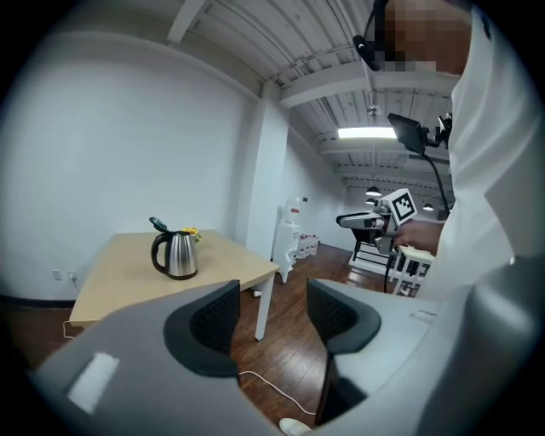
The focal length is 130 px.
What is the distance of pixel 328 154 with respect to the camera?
3.536 m

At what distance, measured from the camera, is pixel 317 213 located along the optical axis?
3.495m

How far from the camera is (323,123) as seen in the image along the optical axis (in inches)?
89.68

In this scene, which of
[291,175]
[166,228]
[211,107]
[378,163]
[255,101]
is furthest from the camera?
[378,163]

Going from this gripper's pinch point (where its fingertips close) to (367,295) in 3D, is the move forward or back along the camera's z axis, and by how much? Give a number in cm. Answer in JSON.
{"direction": "back", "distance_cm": 5.4}

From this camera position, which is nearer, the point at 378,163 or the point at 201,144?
the point at 201,144

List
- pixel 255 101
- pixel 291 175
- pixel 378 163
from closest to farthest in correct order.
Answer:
pixel 255 101, pixel 291 175, pixel 378 163

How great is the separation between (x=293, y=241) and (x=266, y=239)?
46.4 centimetres

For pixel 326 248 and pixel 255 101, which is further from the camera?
pixel 326 248

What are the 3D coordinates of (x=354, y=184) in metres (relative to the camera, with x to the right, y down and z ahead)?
(3.381, -1.349, 4.710)

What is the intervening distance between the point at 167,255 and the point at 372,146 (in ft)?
11.903

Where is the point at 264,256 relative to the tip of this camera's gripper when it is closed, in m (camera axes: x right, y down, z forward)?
(-0.130, 0.526, 1.706)

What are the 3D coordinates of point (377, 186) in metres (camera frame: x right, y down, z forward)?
(4.275, -1.262, 4.322)

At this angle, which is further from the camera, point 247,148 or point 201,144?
point 247,148

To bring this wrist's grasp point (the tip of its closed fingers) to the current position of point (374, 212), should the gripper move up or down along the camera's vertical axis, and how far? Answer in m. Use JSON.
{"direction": "up", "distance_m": 0.065}

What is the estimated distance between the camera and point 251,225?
1546 mm

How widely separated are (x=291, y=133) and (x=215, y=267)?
254.9 cm

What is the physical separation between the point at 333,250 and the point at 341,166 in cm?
297.0

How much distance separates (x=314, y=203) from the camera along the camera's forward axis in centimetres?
328.9

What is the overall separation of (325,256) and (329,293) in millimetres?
3380

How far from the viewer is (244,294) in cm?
143.3

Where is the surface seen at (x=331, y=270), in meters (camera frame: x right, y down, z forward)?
(1.176, 1.072, 2.332)

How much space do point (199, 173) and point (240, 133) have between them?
2.444 feet

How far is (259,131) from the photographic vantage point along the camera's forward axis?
1.419m

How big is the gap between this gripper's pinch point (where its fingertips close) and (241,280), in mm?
563

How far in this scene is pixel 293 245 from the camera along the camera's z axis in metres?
2.020

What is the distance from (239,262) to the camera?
2.509 feet
